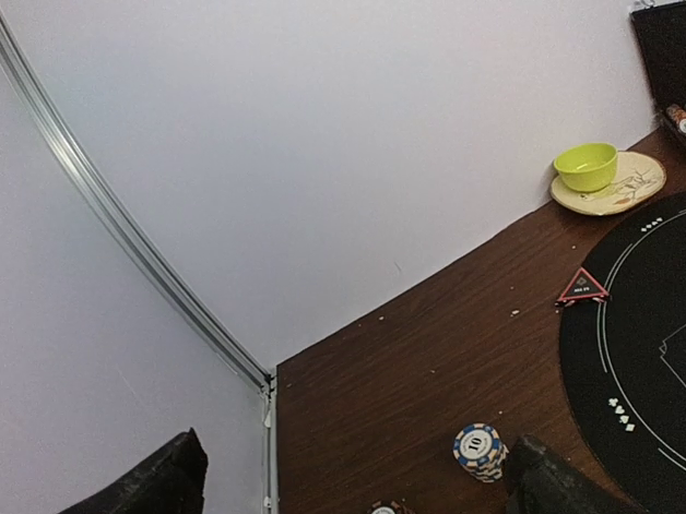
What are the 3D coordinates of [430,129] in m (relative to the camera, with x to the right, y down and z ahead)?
(0.128, -0.187, 0.507)

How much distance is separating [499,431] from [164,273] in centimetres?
49.5

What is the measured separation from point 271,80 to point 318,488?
0.514 m

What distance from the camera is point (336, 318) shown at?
0.605 meters

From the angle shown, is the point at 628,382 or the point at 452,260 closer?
the point at 628,382

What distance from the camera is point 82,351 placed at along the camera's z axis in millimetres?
288

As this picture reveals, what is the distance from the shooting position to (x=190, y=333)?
507 millimetres

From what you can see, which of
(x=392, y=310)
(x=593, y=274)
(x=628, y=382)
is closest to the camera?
(x=628, y=382)

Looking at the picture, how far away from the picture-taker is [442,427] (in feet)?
1.147

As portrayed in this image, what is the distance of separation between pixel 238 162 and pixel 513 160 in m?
0.426

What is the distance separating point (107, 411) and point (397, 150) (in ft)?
1.589

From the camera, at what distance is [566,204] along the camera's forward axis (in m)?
0.486

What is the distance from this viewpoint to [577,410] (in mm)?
273

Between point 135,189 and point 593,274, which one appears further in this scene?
point 135,189

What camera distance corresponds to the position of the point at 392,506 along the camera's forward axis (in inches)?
11.74

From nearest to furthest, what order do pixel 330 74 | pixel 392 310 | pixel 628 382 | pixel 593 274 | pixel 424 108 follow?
pixel 628 382 < pixel 593 274 < pixel 330 74 < pixel 424 108 < pixel 392 310

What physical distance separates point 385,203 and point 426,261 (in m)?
0.122

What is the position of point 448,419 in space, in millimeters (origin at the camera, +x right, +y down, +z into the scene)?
(112, 173, 355)

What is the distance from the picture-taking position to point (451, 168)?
0.533 m

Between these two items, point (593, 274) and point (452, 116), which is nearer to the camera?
point (593, 274)

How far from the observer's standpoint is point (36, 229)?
302 mm

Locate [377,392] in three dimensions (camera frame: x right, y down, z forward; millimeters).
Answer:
(43, 172, 444)

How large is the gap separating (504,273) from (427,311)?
0.124 meters
